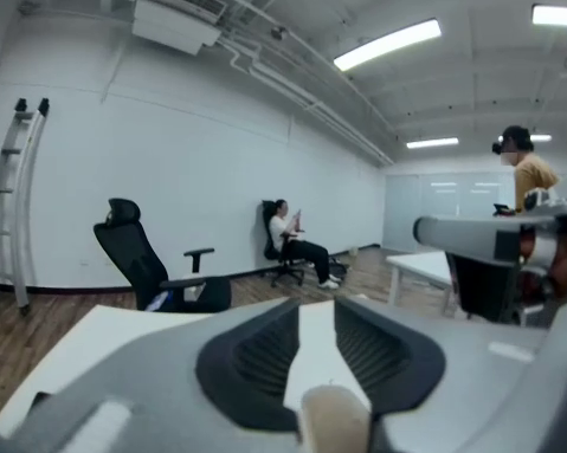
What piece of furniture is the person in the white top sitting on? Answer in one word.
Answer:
Chair
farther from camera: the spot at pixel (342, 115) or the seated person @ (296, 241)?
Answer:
spot at pixel (342, 115)
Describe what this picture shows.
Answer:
A wide-angle view past a gripper's dark jaws shows a white-walled room with office chairs, white tables, a ladder, a seated person and a standing person wearing a headset.
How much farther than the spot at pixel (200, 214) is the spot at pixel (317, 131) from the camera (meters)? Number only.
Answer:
0.91
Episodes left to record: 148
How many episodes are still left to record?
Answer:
148 episodes
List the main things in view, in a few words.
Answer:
Gripper, office chairs, tables, ladder, two people, ceiling lights
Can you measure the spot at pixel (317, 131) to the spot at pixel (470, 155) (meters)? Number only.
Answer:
3.74
